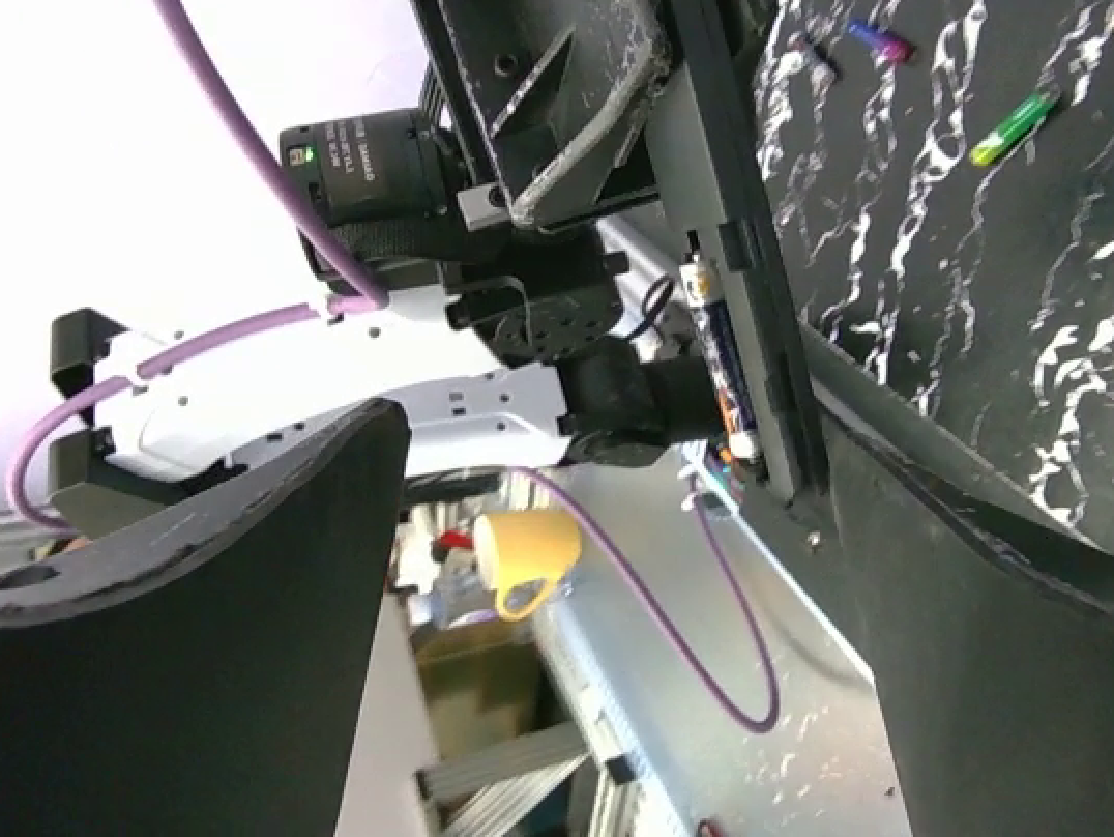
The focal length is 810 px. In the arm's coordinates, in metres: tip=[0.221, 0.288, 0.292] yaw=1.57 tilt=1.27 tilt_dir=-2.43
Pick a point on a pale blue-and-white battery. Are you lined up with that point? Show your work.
Pale blue-and-white battery: at (700, 278)
Where the gripper would land if lowered vertically: (765, 439)
Gap right in the image ≈ -0.005 m
Gap up in the image ≈ 0.033 m
Image right, in the arm's axes = (cos(yaw), sin(yaw)) = (cos(1.57), sin(1.57)) = (0.001, 1.000)
Image up, in the arm's axes = (-sin(yaw), cos(yaw)) = (-1.000, 0.001)
Move = gap right × image right + gap up × image up = -0.005 × (0.001, 1.000) + 0.033 × (-1.000, 0.001) = (-0.033, -0.005) m
Goal = tip + move = (0.221, 0.288) + (-0.033, -0.005) = (0.188, 0.283) m
Distance to move = √((-0.033)² + (-0.005)²) = 0.033 m
Lined up (within 0.02 m)? 0.033 ≥ 0.02, so no
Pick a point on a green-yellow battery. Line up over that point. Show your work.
Green-yellow battery: at (1040, 102)
Where the gripper would land if lowered vertically: (765, 439)
Gap right in the image ≈ -0.116 m (as if seen from straight overhead; perspective puts the point's pixel right of the landing spot)
Gap up in the image ≈ 0.114 m
Image right, in the arm's axes = (cos(yaw), sin(yaw)) = (cos(1.57), sin(1.57)) = (0.001, 1.000)
Image up, in the arm's axes = (-sin(yaw), cos(yaw)) = (-1.000, 0.001)
Move = gap right × image right + gap up × image up = -0.116 × (0.001, 1.000) + 0.114 × (-1.000, 0.001) = (-0.114, -0.116) m
Goal = tip + move = (0.221, 0.288) + (-0.114, -0.116) = (0.107, 0.172) m
Distance to move = √((-0.114)² + (-0.116)²) = 0.163 m
Already lined up (within 0.02 m)? 0.163 ≥ 0.02, so no
